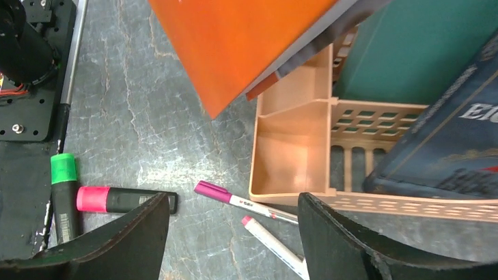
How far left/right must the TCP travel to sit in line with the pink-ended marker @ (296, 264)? Right 63 millimeters.
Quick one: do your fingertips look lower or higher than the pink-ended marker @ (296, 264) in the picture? Higher.
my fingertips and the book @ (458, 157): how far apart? 196 millimeters.
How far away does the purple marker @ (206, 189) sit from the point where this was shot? 319 millimeters.
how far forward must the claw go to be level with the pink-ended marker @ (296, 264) 29 millimeters.
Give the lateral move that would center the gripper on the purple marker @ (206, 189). Left 30 millimeters.
